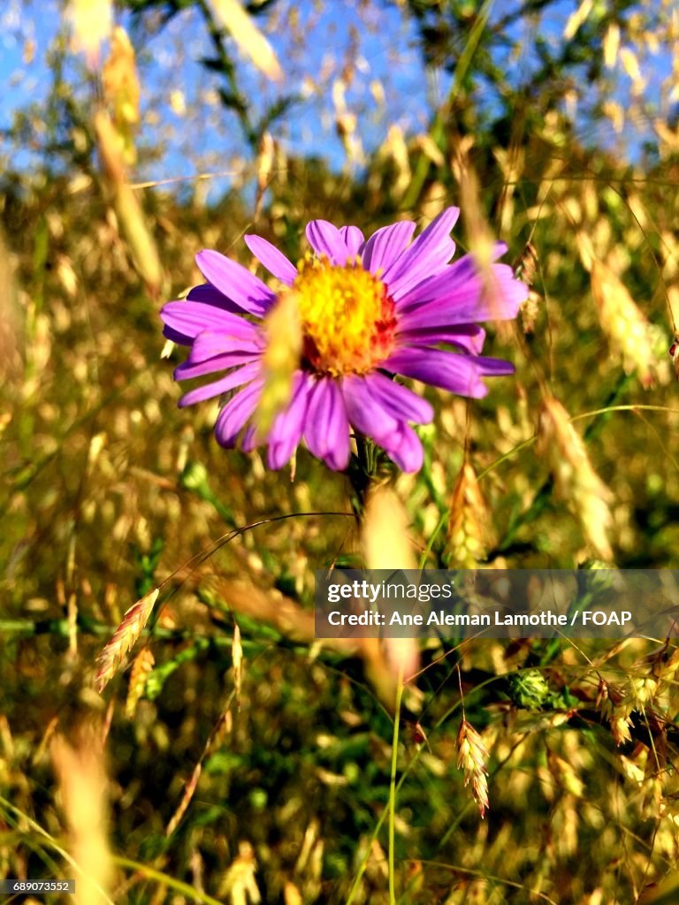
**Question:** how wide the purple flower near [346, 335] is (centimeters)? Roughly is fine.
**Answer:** 4

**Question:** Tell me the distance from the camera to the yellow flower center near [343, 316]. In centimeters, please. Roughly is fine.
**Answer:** 13

